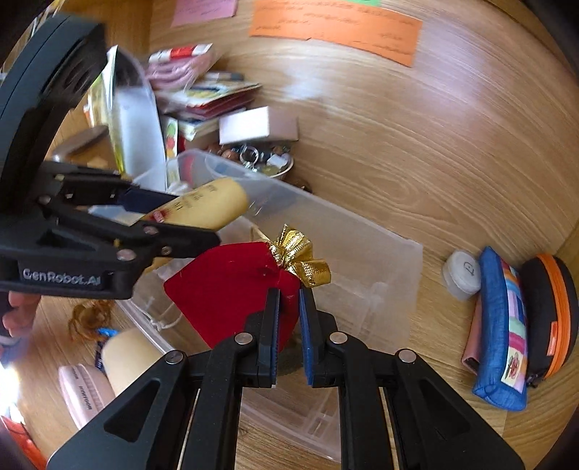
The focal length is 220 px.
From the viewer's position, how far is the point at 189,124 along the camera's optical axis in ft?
0.71

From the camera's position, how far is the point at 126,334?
106mm

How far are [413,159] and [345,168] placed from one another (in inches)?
3.47

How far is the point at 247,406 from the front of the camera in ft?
0.43

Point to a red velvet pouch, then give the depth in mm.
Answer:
(235, 289), 123 mm

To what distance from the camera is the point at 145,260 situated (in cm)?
7.8

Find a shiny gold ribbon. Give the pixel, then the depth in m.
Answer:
(300,259), 0.124 m

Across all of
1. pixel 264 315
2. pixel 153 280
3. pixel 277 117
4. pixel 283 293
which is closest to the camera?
pixel 264 315

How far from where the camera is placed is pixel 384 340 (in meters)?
0.18

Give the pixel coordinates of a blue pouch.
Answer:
[503,333]

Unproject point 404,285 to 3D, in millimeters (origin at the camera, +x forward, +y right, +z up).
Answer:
(150, 90, -34)

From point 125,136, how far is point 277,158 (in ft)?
0.81

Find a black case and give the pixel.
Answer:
(550, 318)

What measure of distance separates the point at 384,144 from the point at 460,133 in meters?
0.10

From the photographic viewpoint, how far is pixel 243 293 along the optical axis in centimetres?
12.2

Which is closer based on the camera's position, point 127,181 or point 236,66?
point 127,181

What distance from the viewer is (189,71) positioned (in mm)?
188

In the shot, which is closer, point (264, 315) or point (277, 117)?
point (264, 315)

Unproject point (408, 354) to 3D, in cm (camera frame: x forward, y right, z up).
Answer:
(6.4, 4.4, -4.1)

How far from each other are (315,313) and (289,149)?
0.24 meters

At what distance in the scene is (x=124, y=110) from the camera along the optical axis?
8.72 inches
